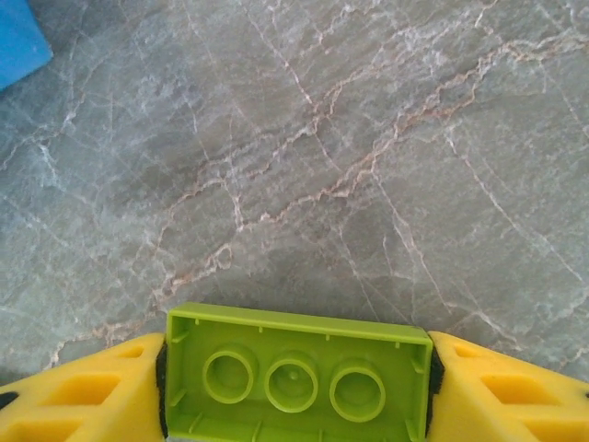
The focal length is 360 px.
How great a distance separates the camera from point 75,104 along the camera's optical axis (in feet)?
0.354

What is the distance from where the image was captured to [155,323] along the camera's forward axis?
105 millimetres

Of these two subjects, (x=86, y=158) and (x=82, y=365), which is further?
(x=86, y=158)

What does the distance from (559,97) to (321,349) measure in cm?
8.8

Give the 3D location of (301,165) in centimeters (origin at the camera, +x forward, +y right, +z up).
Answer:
(10.0, 0.1, 1.5)

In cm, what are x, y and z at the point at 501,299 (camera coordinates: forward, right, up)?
(9.3, 5.3, -2.1)

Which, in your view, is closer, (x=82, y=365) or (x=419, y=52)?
(x=82, y=365)

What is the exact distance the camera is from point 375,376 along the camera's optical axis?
83 mm

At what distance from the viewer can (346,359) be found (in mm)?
87

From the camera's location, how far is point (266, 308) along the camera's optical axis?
0.330 ft

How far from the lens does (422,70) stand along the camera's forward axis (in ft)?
0.314

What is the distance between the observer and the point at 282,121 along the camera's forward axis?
0.329 ft

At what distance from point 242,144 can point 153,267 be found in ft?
0.145

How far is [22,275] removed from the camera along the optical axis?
110 mm

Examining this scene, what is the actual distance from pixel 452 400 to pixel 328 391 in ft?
0.093

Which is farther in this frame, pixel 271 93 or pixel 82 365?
pixel 271 93

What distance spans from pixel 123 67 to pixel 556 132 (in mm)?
121
